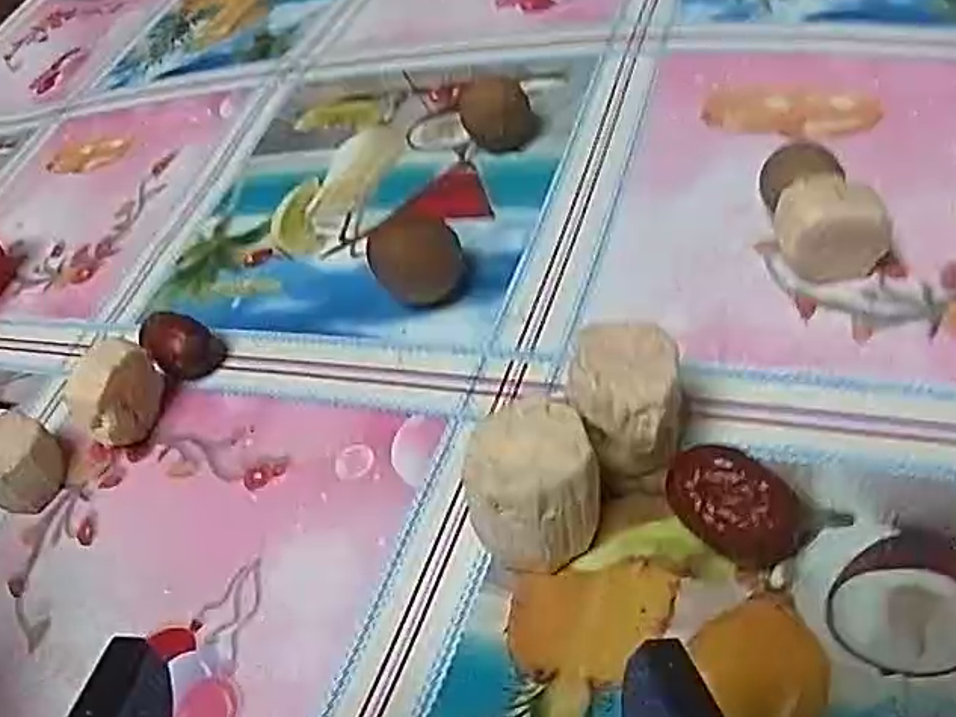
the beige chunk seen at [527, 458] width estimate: 2.5 centimetres.
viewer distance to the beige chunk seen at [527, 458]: 17.1 centimetres.
